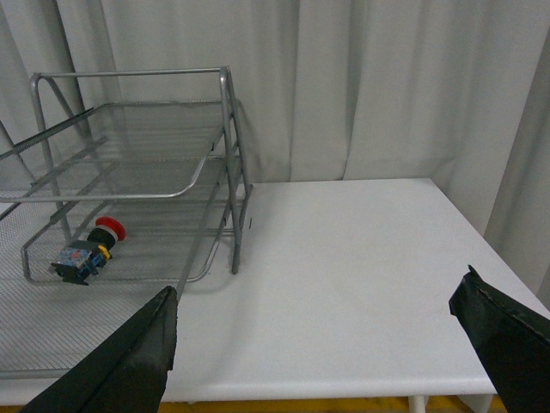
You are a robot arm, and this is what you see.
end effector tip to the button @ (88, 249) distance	0.440 m
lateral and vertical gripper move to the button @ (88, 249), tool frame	left by 0.259 m and down by 0.204 m
